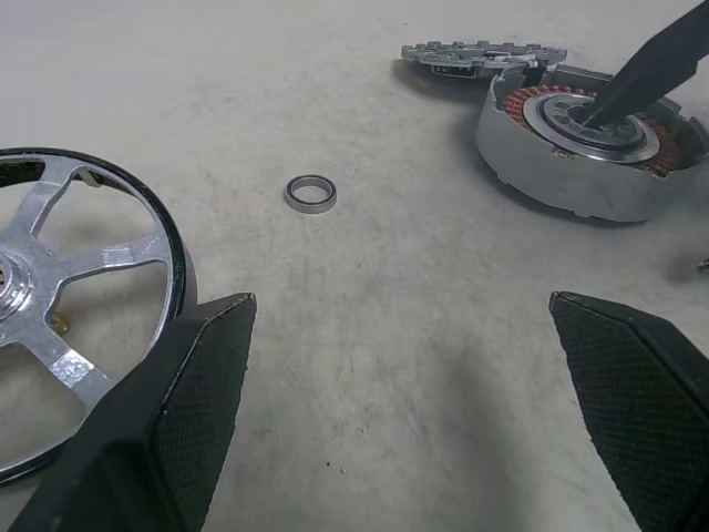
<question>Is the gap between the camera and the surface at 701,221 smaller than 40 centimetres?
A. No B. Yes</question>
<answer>B. Yes</answer>
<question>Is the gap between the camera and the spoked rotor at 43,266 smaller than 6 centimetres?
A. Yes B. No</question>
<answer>B. No</answer>
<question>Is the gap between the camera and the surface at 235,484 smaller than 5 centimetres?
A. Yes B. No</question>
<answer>B. No</answer>
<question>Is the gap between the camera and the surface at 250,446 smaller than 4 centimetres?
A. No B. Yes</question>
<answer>A. No</answer>
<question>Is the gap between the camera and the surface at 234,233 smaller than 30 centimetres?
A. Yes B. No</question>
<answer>A. Yes</answer>
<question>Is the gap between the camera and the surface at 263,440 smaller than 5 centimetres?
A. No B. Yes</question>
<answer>A. No</answer>
